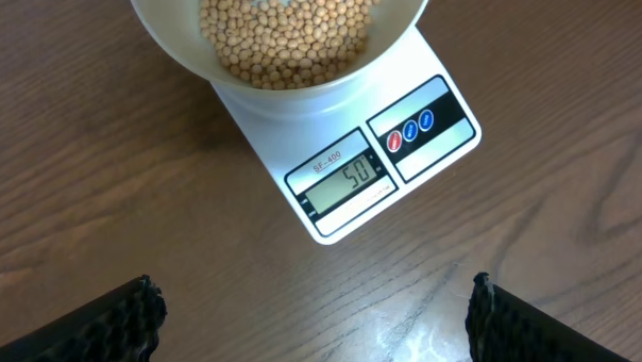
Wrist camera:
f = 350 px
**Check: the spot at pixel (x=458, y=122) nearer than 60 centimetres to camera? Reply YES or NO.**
YES

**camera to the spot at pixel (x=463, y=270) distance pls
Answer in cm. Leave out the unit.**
26.8

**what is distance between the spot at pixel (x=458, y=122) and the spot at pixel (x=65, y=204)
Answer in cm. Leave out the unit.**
31.0

